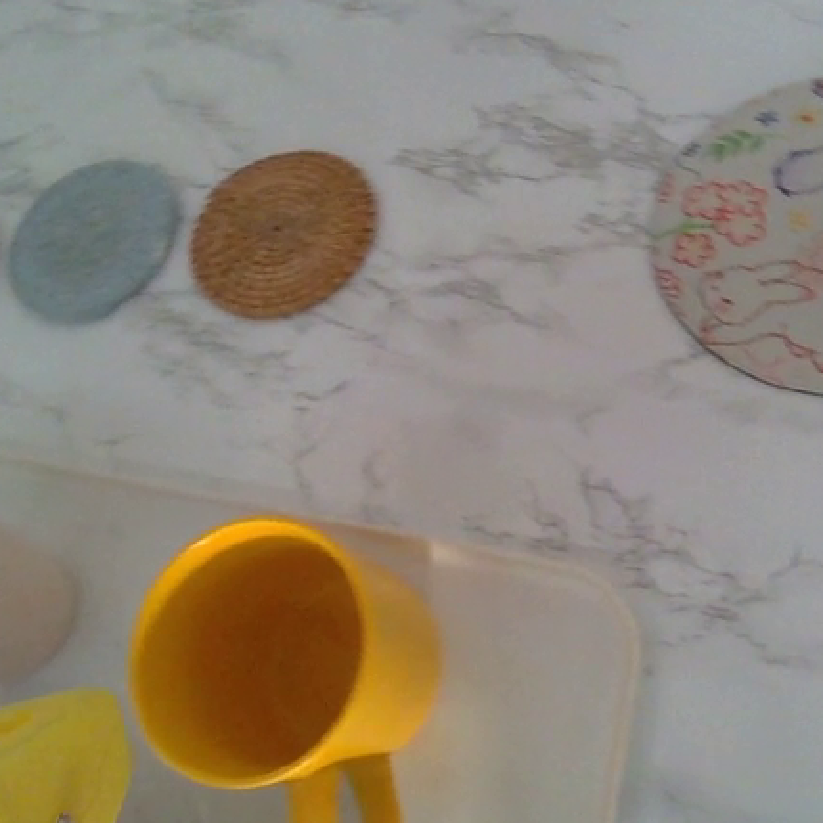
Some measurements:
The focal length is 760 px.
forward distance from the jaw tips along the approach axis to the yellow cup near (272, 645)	17.9 cm
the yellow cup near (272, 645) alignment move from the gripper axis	Left by 9.4 cm, down by 13.7 cm
